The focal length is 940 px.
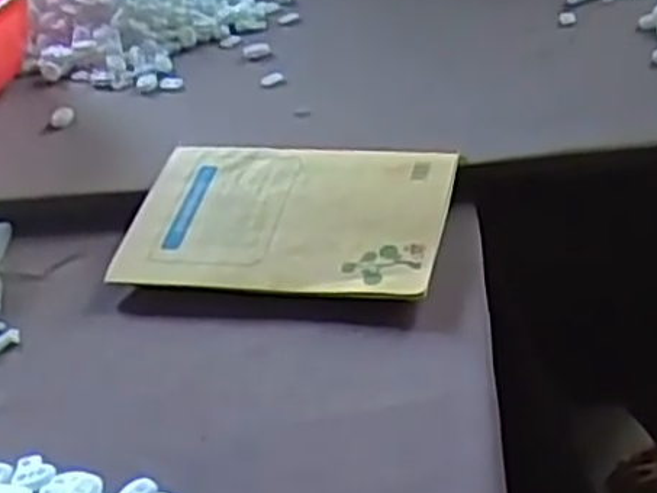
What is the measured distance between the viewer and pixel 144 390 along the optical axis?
55.0cm

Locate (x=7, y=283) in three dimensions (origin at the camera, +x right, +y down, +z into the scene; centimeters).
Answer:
(-21.2, 2.5, 65.1)

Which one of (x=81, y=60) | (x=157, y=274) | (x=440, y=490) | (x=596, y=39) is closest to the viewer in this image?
(x=440, y=490)

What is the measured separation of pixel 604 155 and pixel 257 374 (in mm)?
286

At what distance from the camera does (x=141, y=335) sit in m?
0.590

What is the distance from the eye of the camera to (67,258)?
26.33 inches

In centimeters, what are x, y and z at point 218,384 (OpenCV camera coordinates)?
(-6.2, 7.9, 54.0)

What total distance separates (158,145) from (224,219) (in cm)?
21.9

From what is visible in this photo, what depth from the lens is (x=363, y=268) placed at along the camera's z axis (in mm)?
583

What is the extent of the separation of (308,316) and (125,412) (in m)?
0.118

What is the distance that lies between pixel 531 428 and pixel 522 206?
0.476 m

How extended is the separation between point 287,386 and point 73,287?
0.612 feet

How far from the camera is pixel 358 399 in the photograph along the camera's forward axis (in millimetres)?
511

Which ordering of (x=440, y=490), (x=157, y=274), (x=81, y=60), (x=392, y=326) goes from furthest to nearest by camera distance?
(x=81, y=60) > (x=157, y=274) > (x=392, y=326) > (x=440, y=490)

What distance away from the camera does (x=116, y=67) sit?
873 millimetres

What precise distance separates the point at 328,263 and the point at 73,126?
32.3cm

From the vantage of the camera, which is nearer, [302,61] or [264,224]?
[264,224]

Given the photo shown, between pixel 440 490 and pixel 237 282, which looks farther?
pixel 237 282

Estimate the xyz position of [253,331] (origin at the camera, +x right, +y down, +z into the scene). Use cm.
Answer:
(-4.5, 5.1, 57.4)

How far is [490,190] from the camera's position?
2.130ft

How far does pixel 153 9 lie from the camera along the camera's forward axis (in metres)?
0.909

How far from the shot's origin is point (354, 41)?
3.093 feet

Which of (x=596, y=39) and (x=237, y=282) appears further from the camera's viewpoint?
(x=596, y=39)
